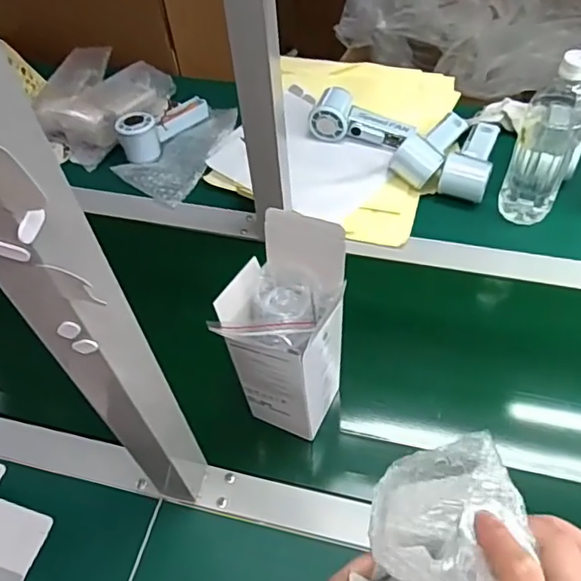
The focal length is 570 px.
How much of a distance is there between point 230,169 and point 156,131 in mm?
124

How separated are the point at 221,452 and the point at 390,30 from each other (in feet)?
4.381

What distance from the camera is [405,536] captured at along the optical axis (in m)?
0.317

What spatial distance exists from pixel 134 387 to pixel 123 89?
680 mm

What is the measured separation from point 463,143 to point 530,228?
0.511 ft

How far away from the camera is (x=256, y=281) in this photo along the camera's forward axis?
491 mm

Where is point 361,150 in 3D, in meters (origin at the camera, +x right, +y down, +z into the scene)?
(0.104, -0.204, 0.829)

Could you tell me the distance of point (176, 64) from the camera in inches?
39.18

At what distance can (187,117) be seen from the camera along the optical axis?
2.821 feet

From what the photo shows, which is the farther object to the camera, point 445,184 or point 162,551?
point 445,184

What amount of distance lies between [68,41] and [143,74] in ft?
0.753

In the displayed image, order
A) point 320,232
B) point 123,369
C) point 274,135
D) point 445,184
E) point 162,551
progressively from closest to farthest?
point 123,369, point 320,232, point 162,551, point 274,135, point 445,184

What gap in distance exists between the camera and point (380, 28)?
1.471m

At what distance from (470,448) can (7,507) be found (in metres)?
0.473

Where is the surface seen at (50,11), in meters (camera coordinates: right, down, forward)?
(-0.427, -0.496, 1.010)

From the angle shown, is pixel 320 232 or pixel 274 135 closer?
pixel 320 232

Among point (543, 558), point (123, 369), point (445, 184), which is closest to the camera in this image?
point (543, 558)

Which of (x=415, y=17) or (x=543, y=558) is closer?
(x=543, y=558)

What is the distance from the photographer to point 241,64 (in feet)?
1.786

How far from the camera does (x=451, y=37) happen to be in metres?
1.568

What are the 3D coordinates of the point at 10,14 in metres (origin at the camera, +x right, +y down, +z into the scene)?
(-0.476, -0.468, 0.962)

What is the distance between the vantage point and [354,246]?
0.731 metres

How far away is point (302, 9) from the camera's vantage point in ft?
6.765
